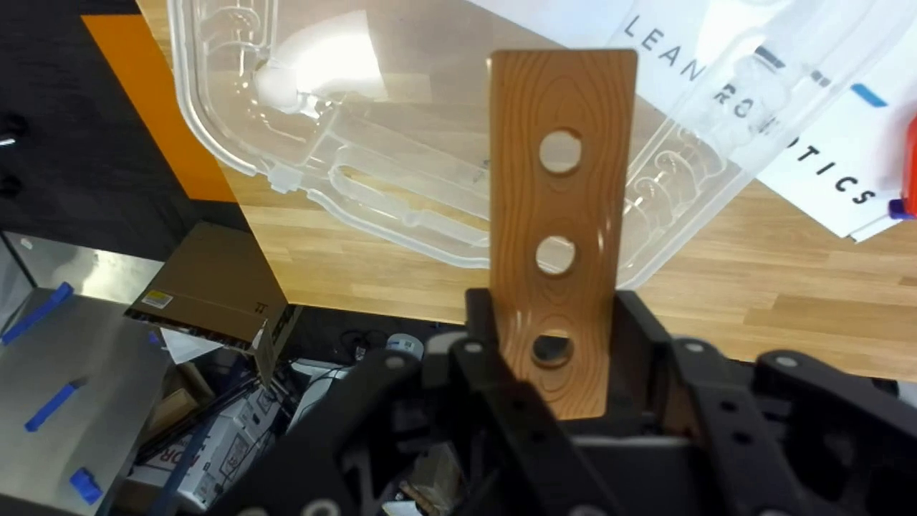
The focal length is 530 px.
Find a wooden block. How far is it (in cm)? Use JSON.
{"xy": [562, 90], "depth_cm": 14.1}
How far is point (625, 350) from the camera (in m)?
0.155
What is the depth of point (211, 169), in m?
1.686
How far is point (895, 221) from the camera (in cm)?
29.4
